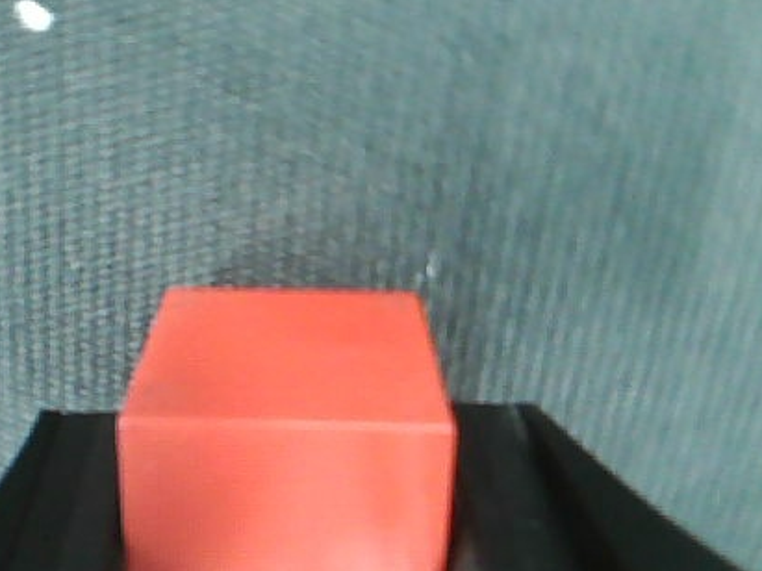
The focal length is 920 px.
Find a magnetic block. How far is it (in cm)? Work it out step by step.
Position in the image: (290, 436)
Opposite edges: (122, 485), (452, 491)
Apparent size = sqrt((452 - 122)^2 + (491 - 485)^2) = 330 px
Real size ≈ 3.4 cm
Depth = focal length * real size / apparent size = 920 * 3.4 / 330 = 9.5 cm
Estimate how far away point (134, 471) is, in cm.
9.4
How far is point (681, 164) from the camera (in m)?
0.123
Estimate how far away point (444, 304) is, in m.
0.132
